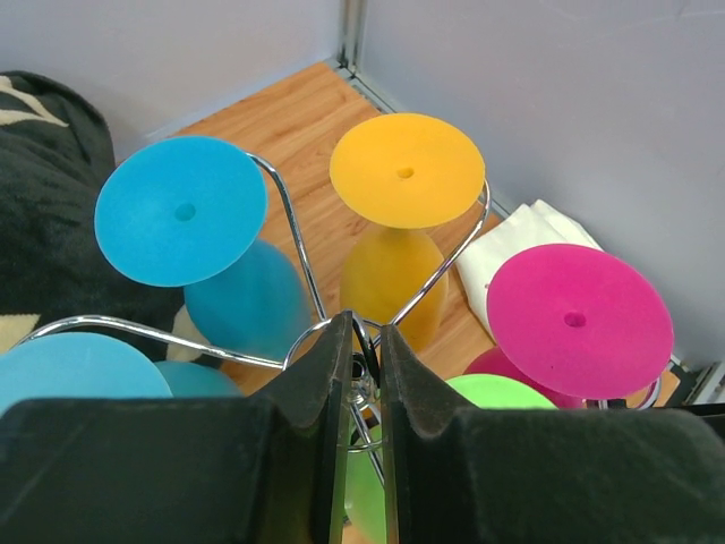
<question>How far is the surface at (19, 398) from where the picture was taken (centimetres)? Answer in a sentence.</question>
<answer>It's 15.0 cm away.</answer>
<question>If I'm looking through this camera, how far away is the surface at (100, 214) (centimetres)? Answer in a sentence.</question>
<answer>I'd say 18.6 cm.</answer>
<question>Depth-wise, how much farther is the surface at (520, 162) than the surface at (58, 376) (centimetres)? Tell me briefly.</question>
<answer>About 47.8 cm further away.</answer>
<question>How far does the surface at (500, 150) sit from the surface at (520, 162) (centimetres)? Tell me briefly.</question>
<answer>Somewhere around 3.6 cm.</answer>
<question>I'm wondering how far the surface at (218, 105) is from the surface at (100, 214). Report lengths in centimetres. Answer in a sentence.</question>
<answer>They're about 53.6 cm apart.</answer>
